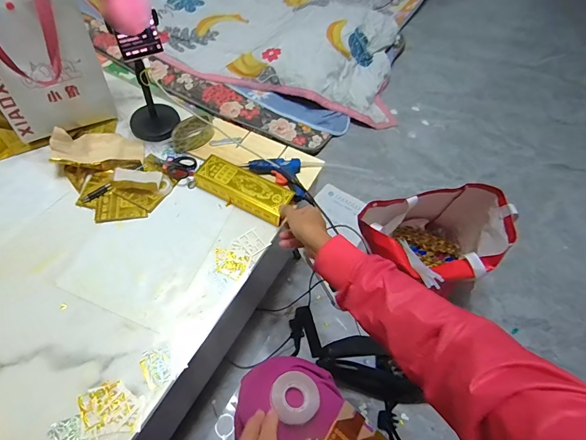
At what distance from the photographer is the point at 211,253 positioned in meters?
0.647

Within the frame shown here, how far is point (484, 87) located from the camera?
1496 mm

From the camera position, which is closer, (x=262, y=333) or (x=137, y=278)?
(x=137, y=278)

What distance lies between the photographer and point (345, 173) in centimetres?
124.4

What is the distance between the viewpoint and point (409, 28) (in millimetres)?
1779

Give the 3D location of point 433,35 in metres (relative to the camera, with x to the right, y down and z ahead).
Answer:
(0.624, -0.822, 1.729)

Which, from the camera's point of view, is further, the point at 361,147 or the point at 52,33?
the point at 361,147

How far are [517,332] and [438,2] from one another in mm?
1546

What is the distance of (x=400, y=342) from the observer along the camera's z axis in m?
0.418

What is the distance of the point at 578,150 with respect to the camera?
125.8 centimetres

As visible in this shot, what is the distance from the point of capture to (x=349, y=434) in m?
0.393

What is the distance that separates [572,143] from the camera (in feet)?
4.163

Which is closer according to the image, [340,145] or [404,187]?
[404,187]

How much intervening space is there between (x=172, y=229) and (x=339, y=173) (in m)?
0.707

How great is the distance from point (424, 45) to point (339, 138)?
742 mm

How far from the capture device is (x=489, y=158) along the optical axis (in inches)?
50.02

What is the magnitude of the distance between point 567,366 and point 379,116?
0.939m

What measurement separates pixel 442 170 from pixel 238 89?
0.788m

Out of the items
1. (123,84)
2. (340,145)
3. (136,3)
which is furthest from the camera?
(340,145)

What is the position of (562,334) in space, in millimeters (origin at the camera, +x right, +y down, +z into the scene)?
(670, 288, 948)

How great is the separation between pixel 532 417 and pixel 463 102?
1384mm

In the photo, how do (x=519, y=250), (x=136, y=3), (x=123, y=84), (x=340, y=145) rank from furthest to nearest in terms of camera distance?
(x=340, y=145) > (x=519, y=250) > (x=123, y=84) > (x=136, y=3)

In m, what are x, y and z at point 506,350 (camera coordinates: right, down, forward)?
(0.191, 0.118, 0.336)
